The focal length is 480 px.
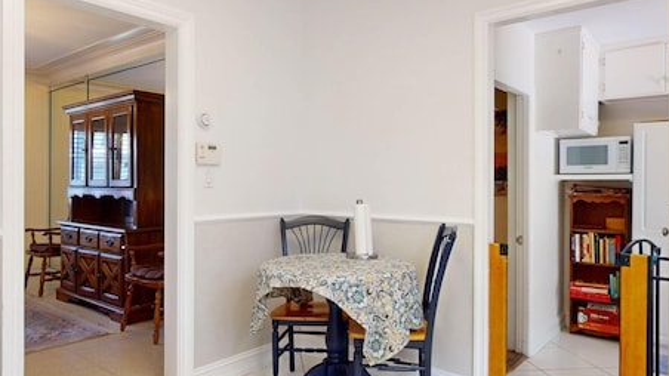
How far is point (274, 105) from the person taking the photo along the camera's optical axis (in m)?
3.32

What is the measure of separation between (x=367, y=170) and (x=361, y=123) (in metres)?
0.32

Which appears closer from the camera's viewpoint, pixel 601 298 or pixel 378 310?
pixel 378 310

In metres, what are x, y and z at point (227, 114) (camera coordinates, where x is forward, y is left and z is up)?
(2.97, 0.67, 0.46)

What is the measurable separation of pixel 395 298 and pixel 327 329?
58 centimetres

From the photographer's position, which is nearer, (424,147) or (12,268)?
(12,268)

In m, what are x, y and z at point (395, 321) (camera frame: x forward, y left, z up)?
(2.32, -0.28, -0.63)

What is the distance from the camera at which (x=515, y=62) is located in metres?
3.75

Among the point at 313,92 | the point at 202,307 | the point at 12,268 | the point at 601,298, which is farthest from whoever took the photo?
the point at 601,298

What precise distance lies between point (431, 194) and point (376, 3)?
130 cm

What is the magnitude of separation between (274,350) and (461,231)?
1297 mm

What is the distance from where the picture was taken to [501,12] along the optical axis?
2.72 meters

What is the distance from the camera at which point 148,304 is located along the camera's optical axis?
4.26 metres

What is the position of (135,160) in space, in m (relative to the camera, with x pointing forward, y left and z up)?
(4.30, 1.82, 0.25)

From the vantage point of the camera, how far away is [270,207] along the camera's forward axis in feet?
10.8

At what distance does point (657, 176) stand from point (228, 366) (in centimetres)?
361

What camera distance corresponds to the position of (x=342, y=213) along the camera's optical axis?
3.36m

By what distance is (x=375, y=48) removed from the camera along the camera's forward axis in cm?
319

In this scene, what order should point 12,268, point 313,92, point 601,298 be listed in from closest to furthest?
1. point 12,268
2. point 313,92
3. point 601,298

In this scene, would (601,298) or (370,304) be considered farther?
(601,298)

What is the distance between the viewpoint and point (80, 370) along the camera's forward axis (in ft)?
10.2

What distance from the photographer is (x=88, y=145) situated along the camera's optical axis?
4.84 metres

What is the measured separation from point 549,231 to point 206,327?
297 cm
